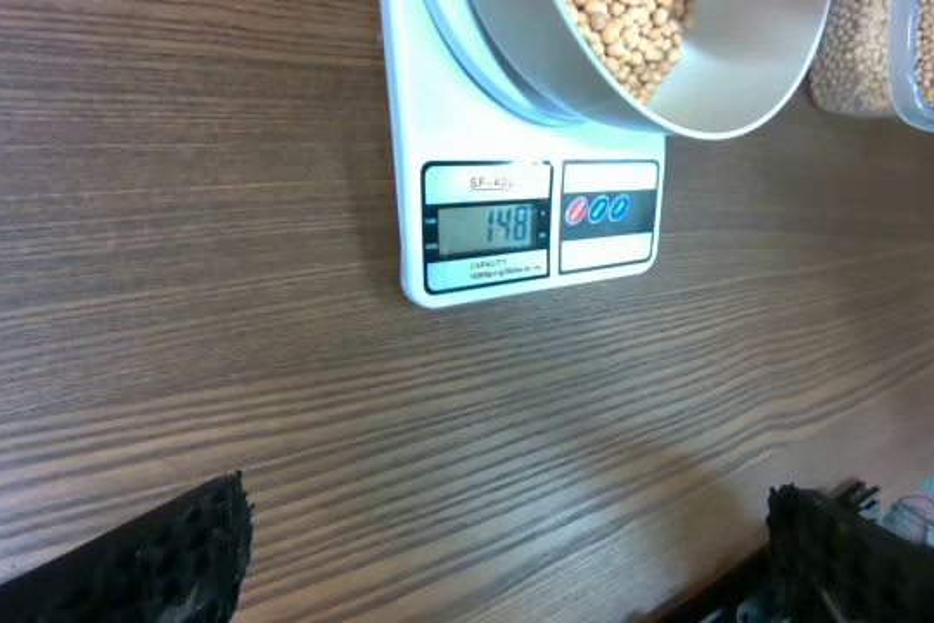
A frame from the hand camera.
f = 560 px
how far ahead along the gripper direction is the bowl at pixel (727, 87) About 18.3 cm
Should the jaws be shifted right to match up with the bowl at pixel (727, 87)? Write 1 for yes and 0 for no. 1
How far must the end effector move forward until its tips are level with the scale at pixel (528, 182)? About 18.3 cm
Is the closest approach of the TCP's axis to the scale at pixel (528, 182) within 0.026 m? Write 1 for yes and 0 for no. 1
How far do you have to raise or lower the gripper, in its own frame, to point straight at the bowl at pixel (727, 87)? Up: 5.4 cm
